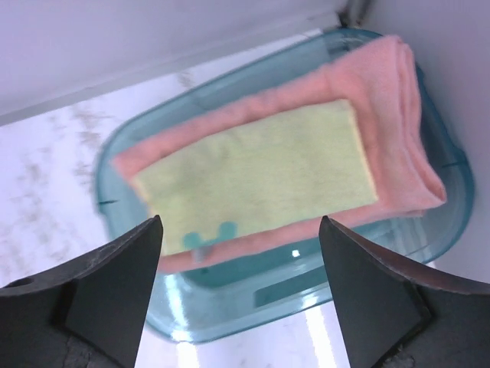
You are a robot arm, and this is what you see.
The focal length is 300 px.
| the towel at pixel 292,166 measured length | 24.3 centimetres. |
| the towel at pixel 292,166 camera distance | 33.3 centimetres. |
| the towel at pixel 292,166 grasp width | 12.0 centimetres. |
